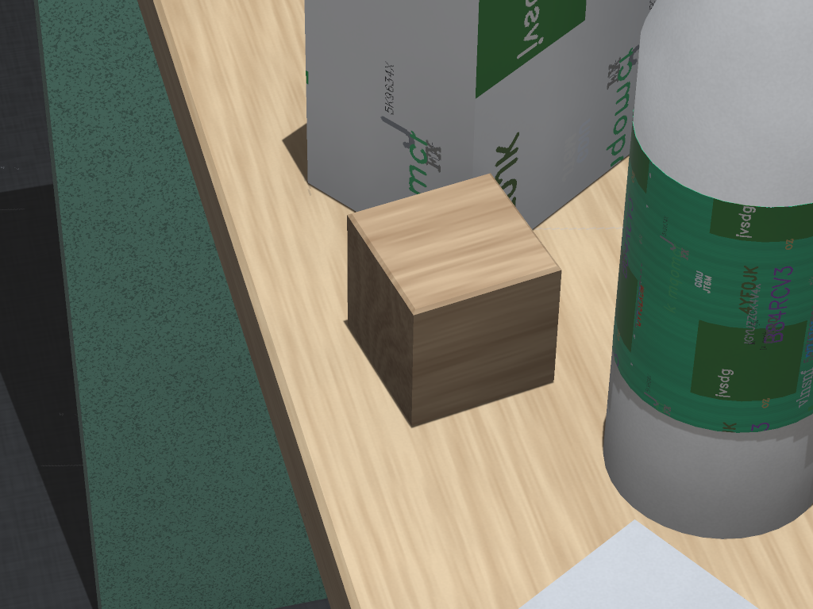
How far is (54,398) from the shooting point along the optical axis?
1.64m

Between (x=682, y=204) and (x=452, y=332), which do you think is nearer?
(x=682, y=204)

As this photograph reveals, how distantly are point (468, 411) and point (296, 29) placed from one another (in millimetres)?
178

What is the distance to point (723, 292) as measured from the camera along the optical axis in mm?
630

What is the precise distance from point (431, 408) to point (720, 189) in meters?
0.14

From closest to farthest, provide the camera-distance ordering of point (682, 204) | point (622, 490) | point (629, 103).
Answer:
point (682, 204), point (622, 490), point (629, 103)

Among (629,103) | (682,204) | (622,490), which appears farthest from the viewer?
(629,103)

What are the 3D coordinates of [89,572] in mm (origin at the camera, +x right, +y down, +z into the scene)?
(-184, 156, 1535)

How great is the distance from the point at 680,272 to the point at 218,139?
0.22 meters

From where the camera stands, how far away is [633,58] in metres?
0.77

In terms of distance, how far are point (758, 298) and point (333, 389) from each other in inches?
5.70

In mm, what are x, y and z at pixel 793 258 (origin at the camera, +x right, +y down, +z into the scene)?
(91, -11, 622)

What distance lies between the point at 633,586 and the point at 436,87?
169mm

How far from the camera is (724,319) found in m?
0.64

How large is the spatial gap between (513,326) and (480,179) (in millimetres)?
45

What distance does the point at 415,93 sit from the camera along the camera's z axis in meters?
0.73

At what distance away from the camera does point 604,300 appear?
0.75 m

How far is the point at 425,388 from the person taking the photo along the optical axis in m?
0.71

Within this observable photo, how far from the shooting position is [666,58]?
1.978 ft

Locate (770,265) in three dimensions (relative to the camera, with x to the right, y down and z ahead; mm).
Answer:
(86, -9, 622)

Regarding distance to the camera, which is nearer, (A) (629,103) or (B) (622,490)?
(B) (622,490)

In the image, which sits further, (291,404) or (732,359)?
(291,404)

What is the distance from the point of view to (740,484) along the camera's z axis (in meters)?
0.68
